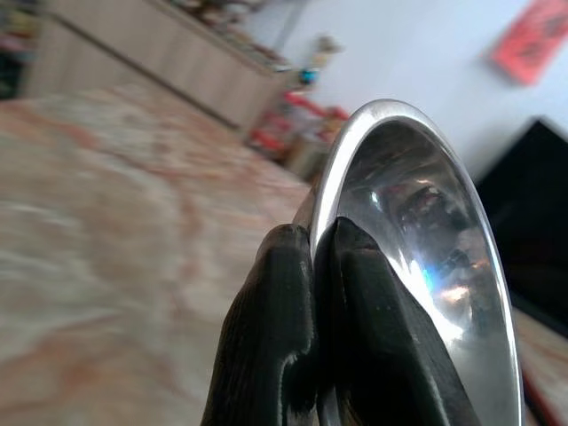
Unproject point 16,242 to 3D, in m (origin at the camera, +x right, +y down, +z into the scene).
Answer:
(-0.239, 0.024, 0.317)

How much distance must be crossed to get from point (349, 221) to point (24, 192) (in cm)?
40.7

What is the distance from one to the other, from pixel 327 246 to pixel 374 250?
0.014m

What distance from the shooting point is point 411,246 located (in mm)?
199

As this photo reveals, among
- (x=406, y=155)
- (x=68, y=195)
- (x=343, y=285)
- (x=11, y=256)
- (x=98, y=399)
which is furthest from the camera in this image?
(x=68, y=195)

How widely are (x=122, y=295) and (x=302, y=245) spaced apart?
0.305 m

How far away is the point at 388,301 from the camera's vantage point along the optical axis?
6.3cm

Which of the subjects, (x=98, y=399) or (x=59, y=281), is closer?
(x=98, y=399)

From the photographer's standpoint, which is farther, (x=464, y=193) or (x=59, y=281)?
(x=59, y=281)

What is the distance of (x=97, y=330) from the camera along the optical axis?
28.9 cm

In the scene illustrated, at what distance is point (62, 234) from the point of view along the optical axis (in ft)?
1.161

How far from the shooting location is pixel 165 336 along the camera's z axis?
0.318 metres

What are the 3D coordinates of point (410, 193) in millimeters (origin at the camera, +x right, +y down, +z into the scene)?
(64, -12, 189)

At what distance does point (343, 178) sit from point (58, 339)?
0.270 metres

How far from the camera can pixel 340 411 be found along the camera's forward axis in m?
0.068

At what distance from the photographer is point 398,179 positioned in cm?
18.1

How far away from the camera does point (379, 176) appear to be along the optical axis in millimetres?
173

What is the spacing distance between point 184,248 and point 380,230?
311mm

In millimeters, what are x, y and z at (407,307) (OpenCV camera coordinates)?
(21, 16, 63)

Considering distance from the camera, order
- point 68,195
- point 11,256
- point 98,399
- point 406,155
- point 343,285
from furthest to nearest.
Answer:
point 68,195 > point 11,256 > point 98,399 > point 406,155 > point 343,285

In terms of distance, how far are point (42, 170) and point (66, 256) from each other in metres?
0.148

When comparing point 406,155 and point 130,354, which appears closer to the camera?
point 406,155

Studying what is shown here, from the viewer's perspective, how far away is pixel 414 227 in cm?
19.7
